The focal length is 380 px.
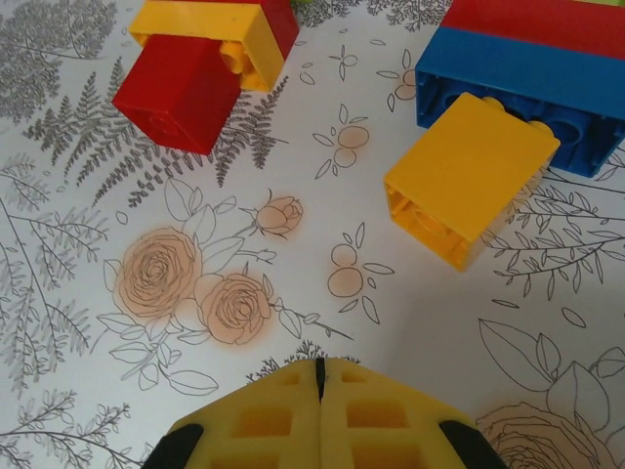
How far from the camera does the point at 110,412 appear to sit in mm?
142

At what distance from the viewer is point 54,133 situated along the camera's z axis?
0.21 m

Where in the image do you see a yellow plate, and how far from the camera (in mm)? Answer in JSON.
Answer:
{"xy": [209, 28], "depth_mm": 157}

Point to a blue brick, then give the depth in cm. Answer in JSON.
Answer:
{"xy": [547, 83], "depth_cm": 11.0}

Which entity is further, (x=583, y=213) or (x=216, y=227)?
(x=216, y=227)

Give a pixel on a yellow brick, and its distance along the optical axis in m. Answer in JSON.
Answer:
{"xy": [469, 176], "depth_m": 0.106}

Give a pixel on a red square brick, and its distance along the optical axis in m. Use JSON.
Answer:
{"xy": [181, 98], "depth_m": 0.151}

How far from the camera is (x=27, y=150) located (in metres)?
0.21

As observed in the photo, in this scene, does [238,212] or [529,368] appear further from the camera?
[238,212]

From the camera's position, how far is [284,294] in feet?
0.46

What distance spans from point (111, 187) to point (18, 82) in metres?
0.13

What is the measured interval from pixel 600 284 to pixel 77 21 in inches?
12.39

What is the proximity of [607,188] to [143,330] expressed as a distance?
0.18 meters

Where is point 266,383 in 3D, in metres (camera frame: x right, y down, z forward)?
(-0.010, 0.031, 0.078)

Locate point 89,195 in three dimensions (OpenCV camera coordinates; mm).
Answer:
(-111, -19, 185)

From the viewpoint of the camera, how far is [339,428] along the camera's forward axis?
6.2 cm

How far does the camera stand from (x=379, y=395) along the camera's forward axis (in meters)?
0.07

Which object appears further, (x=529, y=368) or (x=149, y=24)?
(x=149, y=24)

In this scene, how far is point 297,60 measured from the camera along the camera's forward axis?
0.596 feet

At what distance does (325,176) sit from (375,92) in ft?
0.14

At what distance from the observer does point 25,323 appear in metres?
0.17
